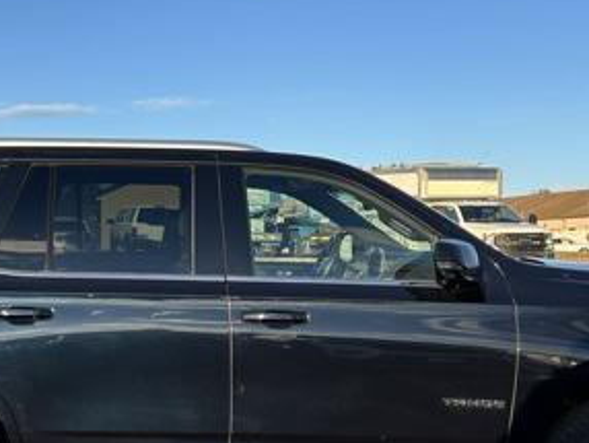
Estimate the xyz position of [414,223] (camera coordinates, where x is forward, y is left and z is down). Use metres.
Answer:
(4.27, -0.54, 0.01)

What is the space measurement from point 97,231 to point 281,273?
0.83m

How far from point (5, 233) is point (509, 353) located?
226cm

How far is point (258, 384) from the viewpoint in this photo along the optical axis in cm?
394

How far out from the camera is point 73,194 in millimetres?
4085

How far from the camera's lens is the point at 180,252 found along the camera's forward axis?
4.06 metres

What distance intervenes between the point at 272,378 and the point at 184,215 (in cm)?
83

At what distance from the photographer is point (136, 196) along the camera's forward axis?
415 centimetres

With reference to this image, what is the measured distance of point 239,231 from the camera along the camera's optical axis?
162 inches

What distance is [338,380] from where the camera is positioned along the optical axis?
13.0 feet

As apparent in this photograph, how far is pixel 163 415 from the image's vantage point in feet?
12.8

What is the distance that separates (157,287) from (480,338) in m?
1.41

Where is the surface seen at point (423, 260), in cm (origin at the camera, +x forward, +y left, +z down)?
(420, -57, 18)

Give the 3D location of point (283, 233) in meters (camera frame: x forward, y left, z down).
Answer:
(4.21, 0.05, 0.06)

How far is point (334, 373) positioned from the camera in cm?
398

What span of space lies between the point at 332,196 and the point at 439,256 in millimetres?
599

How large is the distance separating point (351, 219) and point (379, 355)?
26.0 inches

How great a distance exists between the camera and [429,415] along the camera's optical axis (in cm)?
404
